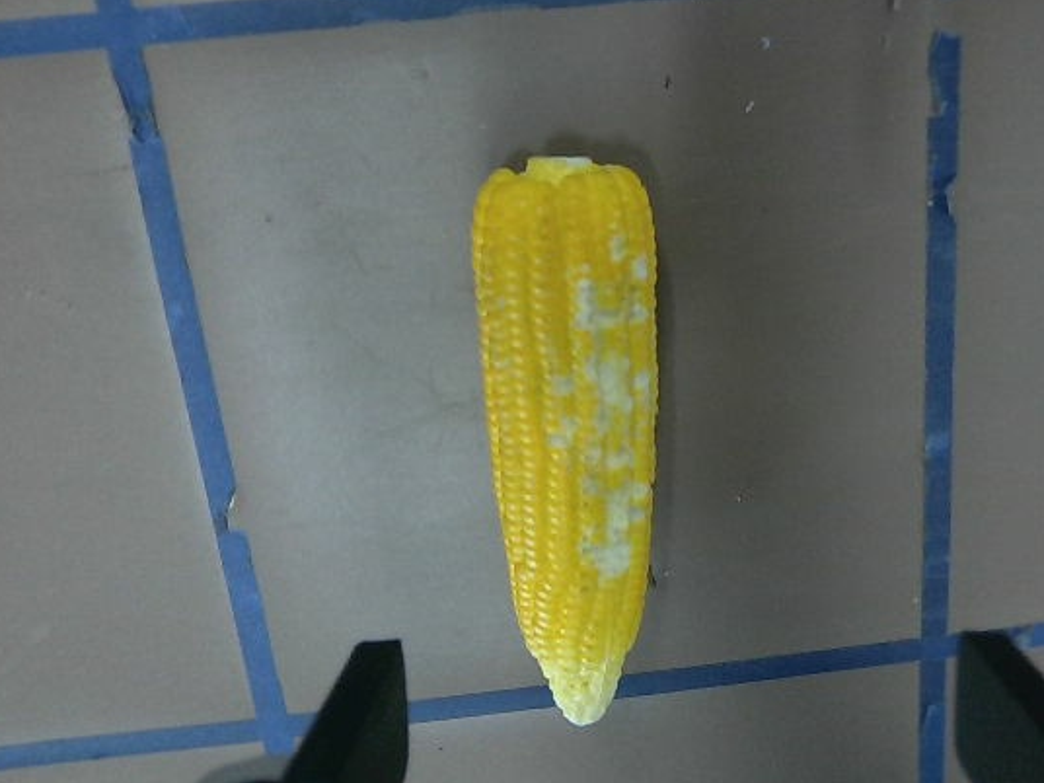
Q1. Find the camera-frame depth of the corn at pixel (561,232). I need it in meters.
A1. 0.235

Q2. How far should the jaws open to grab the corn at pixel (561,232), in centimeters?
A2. 4.6

